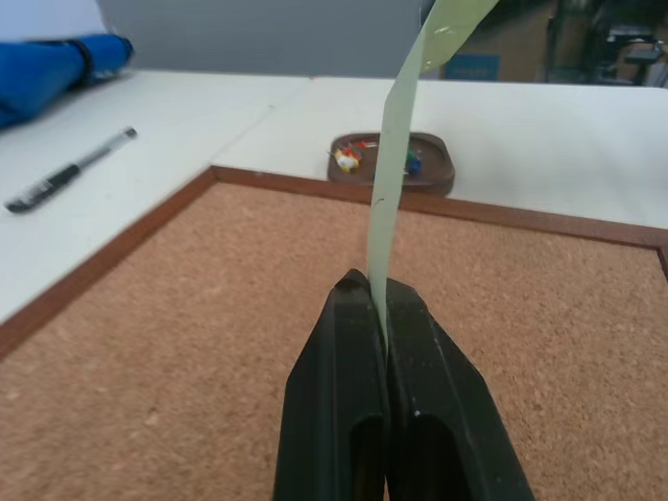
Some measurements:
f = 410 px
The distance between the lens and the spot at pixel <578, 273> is 19 cm.
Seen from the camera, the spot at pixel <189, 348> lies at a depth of 17 cm.
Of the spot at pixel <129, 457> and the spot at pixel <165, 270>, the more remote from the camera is the spot at pixel <165, 270>.
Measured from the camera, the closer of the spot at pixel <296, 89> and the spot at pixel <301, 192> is the spot at pixel <301, 192>.
